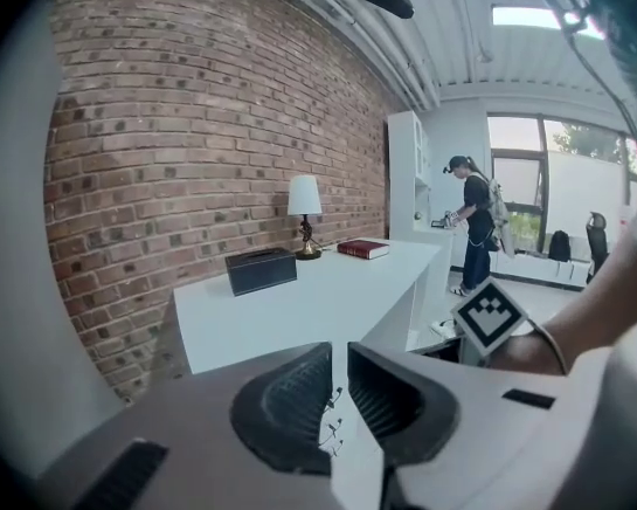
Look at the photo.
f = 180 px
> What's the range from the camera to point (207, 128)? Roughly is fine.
52 centimeters
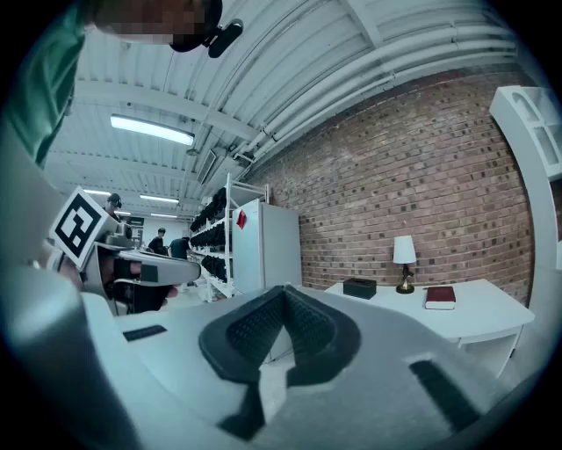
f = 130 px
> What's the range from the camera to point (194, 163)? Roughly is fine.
250 centimeters
